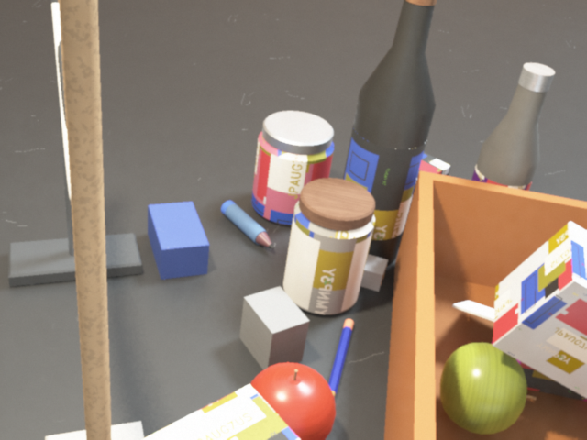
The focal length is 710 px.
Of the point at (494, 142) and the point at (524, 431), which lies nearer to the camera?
the point at (524, 431)

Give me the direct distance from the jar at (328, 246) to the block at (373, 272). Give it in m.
~0.104 m

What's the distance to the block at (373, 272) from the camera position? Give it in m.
~0.734 m

